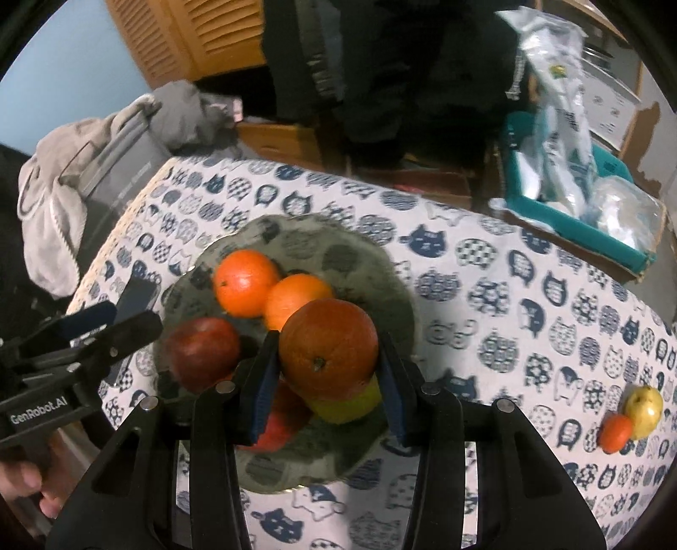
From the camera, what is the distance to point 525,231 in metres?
0.213

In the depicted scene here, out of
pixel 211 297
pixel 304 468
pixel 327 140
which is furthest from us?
pixel 327 140

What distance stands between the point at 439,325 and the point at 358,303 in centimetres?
7.9

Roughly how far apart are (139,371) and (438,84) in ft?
2.118

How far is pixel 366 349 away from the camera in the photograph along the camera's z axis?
0.099m

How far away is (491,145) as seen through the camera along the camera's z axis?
1.275ft

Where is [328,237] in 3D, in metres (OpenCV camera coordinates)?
(0.002, -0.039, 0.278)

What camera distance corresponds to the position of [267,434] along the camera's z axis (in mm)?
148

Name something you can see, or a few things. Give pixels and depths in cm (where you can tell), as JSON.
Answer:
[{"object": "bowl", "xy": [398, 295]}, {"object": "cat-print tablecloth", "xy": [487, 295], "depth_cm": 19.5}, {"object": "yellow-green fruit", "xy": [347, 403]}, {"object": "yellow fruit", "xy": [643, 411]}, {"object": "red apple", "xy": [203, 354], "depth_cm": 18.6}]

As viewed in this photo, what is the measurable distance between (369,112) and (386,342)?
0.399 meters

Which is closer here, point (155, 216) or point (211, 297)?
point (211, 297)

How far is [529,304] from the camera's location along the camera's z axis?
190 mm

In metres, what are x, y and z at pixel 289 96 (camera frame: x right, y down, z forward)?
(-0.077, -0.364, 0.444)

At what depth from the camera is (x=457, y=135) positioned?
1.421 feet

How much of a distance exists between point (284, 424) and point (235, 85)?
98.3cm

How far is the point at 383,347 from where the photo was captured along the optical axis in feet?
0.337

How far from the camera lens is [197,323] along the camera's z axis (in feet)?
0.698

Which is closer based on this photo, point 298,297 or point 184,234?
point 298,297
